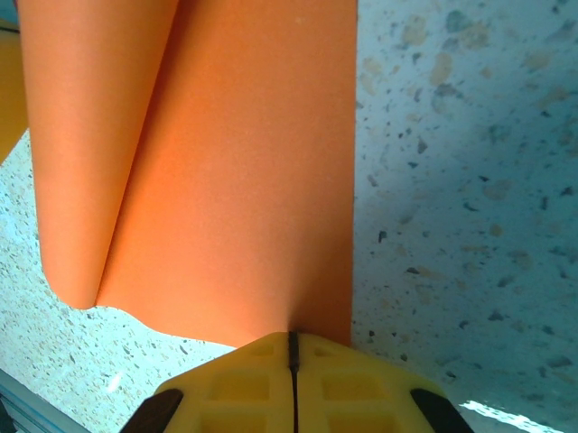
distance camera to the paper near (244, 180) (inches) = 3.2
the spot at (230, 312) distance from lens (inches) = 4.0
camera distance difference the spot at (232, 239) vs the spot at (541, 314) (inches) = 1.1
